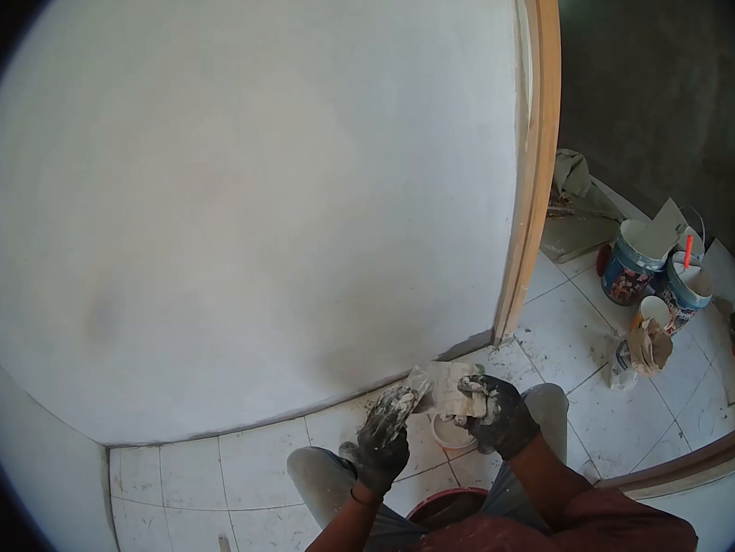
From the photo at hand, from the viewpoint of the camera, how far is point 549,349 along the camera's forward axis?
1.026 m

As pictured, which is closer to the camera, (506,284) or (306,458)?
(306,458)

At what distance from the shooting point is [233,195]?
0.421 m

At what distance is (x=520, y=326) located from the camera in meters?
1.148

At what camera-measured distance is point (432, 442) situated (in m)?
0.913

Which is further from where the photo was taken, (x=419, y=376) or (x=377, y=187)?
(x=377, y=187)

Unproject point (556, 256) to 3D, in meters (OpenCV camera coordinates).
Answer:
(1.032, -0.104, 1.306)

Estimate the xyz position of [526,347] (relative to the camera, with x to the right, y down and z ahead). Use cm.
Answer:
(68.6, 31.8, 106.3)

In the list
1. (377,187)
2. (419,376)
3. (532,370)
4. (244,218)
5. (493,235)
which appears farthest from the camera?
(532,370)

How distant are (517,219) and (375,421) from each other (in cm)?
60.1

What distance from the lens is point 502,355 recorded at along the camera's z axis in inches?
42.35

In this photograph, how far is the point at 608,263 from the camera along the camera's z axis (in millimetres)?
1054

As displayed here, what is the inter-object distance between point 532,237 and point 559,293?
0.703m

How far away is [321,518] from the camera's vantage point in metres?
0.425

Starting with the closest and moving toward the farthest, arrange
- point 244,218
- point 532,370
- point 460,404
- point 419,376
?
point 460,404, point 419,376, point 244,218, point 532,370

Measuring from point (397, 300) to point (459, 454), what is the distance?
2.135 ft

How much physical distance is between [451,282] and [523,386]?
0.596 meters

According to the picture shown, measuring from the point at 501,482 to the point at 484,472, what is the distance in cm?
45.7

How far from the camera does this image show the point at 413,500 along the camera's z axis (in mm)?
775

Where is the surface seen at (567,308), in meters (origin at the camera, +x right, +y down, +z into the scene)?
(0.957, 0.163, 1.110)

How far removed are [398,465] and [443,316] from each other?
0.591m

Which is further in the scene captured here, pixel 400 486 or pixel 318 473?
pixel 400 486

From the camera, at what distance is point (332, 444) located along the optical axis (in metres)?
0.995
